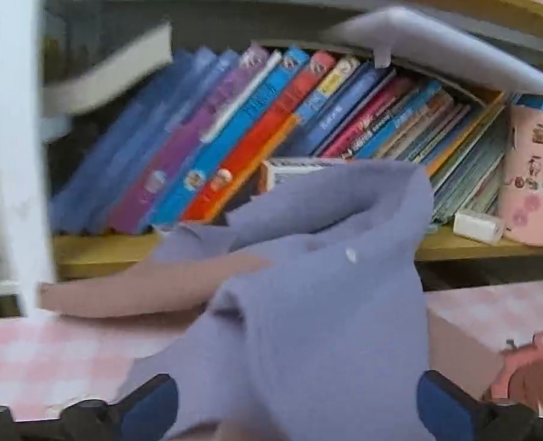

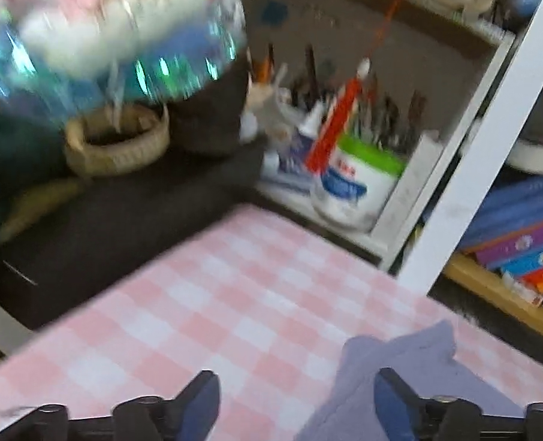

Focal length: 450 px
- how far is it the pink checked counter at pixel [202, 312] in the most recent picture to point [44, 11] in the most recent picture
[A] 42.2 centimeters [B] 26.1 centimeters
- B
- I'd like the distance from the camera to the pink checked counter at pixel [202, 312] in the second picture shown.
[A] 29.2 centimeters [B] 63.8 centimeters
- A
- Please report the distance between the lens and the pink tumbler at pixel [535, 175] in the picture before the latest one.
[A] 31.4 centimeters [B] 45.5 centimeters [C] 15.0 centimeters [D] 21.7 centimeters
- B
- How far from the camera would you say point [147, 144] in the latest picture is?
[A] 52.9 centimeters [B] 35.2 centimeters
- B
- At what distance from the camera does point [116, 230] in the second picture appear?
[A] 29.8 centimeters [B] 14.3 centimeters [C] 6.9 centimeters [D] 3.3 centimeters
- A
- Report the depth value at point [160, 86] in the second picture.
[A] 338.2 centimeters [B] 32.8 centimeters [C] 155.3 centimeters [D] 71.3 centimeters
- B
